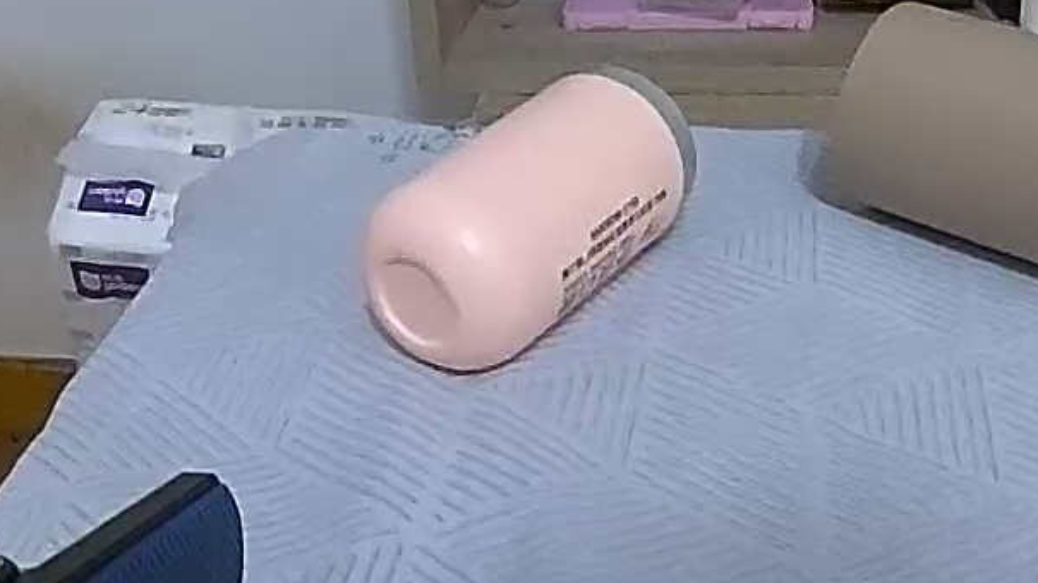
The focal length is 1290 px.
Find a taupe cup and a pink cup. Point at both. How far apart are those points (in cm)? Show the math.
Taupe cup: pixel (1007, 139), depth ~ 40.0 cm
Pink cup: pixel (549, 201), depth ~ 37.6 cm
Offset across the image ~ 14.6 cm
Depth offset = 40.0 - 37.6 = 2.4 cm
Distance = sqrt(offset across the image**2 + depth offset**2) = sqrt(14.6**2 + 2.4**2) = 14.8 cm
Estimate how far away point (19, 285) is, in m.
1.359
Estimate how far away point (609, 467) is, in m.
0.340
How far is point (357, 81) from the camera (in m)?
1.220
